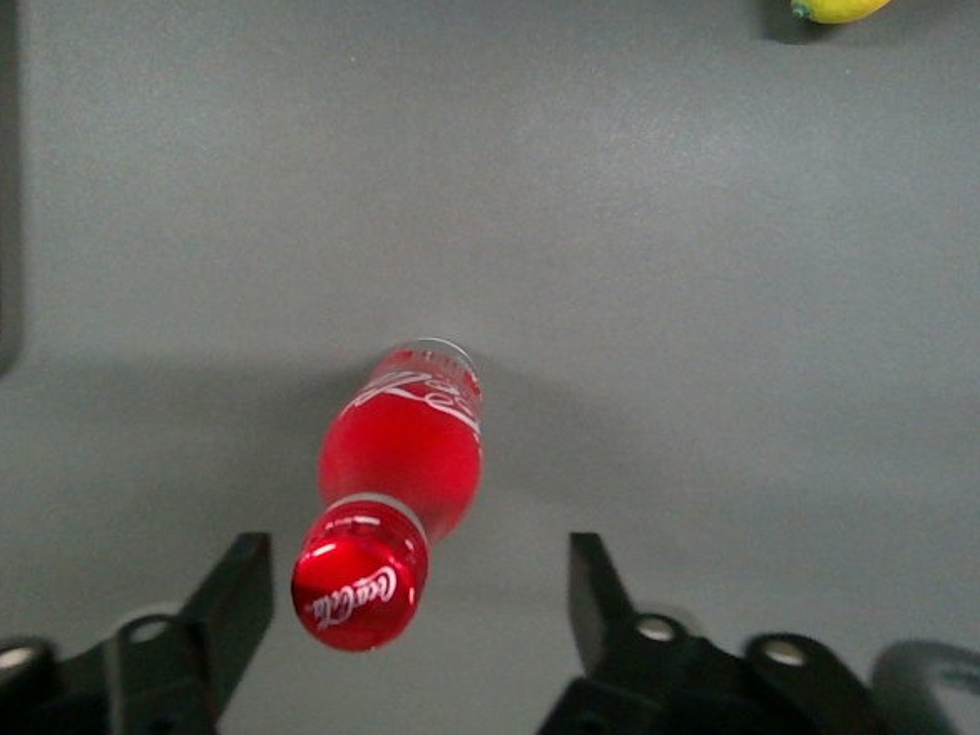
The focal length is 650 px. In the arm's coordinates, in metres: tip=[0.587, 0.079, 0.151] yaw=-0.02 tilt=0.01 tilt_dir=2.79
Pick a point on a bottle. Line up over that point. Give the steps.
Bottle: pixel (402, 449)
Where the gripper would land: (412, 555)
Offset right in the image ≈ -0.003 m
Offset up in the image ≈ 0.019 m
Image right, in the arm's axes = (cos(yaw), sin(yaw)) = (cos(-0.02), sin(-0.02)) = (1.000, -0.020)
Image up, in the arm's axes = (-sin(yaw), cos(yaw)) = (0.020, 1.000)
Move = offset right × image right + offset up × image up = -0.003 × (1.000, -0.020) + 0.019 × (0.020, 1.000) = (-0.003, 0.019) m
New position = tip + move = (0.587, 0.079) + (-0.003, 0.019) = (0.584, 0.098) m
Length of the move = √((-0.003)² + 0.019²) = 0.019 m
Already lined up (within 0.02 m)? 0.019 < 0.02, so yes
